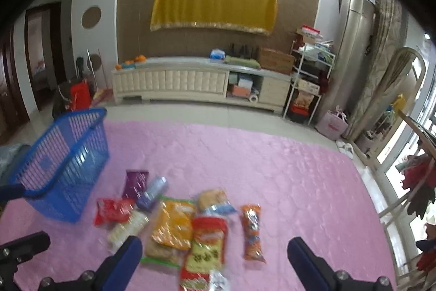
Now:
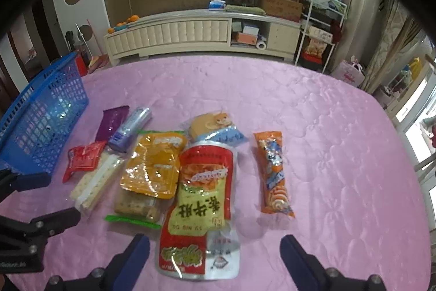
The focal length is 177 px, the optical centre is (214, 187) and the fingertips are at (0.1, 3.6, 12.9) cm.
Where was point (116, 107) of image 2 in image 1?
[138, 171]
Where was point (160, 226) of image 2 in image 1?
[179, 266]
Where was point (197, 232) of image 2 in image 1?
[204, 270]
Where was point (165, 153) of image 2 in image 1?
[182, 218]
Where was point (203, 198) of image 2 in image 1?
[208, 250]
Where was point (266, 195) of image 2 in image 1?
[247, 248]
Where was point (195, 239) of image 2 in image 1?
[203, 275]
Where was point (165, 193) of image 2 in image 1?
[184, 246]
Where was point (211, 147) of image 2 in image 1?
[214, 218]
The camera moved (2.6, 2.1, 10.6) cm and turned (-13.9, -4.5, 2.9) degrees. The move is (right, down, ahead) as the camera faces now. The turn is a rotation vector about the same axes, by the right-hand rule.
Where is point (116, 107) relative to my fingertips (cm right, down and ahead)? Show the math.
Match in image 1: (138, 171)
Lens distortion: too large to triangulate
Depth by eye ≈ 24.3 cm
Right of the camera ≈ -16.5 cm
Down from the camera ≈ -13.4 cm
Offset = (right, down, depth) - fingertips = (-16.5, -13.4, 24.3) - (0.1, 3.6, 12.9) = (-16.6, -17.0, 11.4) cm
If I closed now, would that point be between the fingertips? no
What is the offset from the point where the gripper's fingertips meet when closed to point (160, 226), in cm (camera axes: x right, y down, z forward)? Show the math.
Match in image 1: (179, 266)
Lens distortion: small
With the camera's turn undone = (179, 266) rotated by (13.9, 4.5, -2.9) degrees = (198, 219)
Shift in x = 198 - 160 = 38 px
Pixels from centre = 198 - 214 = -16 px
Depth = (focal length × move right - pixels from centre × move ahead) / shift = (177 × 2.6 - (-16) × 10.6) / 38 = (460.2 - (-169.6)) / 38 = 629.8 / 38 = 16.6 cm
Right of the camera ≈ -5.4 cm
Down from the camera ≈ 3.9 cm
Offset = (right, down, depth) - fingertips = (-5.4, 3.9, 16.6) - (0.1, 3.6, 12.9) = (-5.5, 0.3, 3.7) cm
If I closed now, would that point be between the fingertips? no
